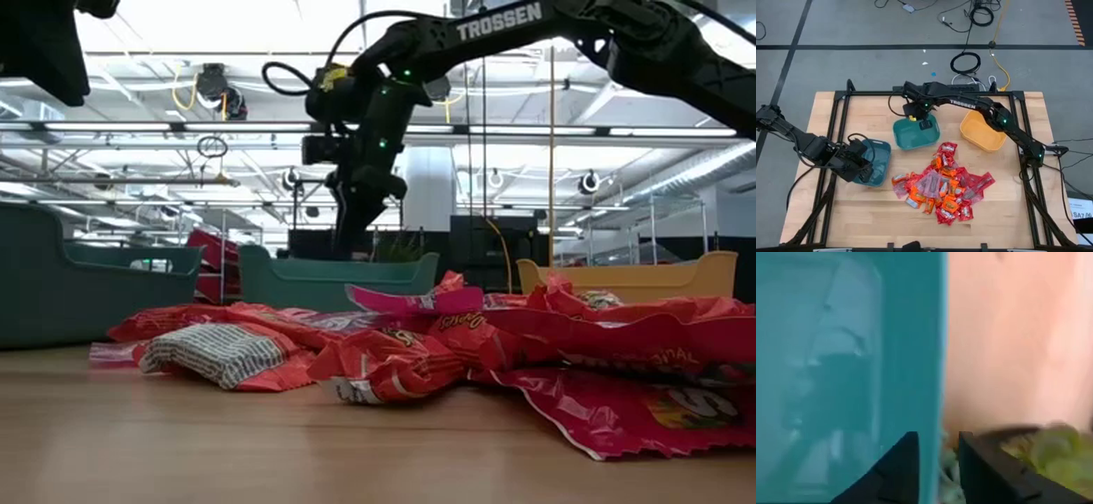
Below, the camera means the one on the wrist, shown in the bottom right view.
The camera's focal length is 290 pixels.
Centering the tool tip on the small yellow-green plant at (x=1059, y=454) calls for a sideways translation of 65 mm right.
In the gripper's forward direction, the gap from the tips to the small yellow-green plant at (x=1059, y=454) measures 30 mm.
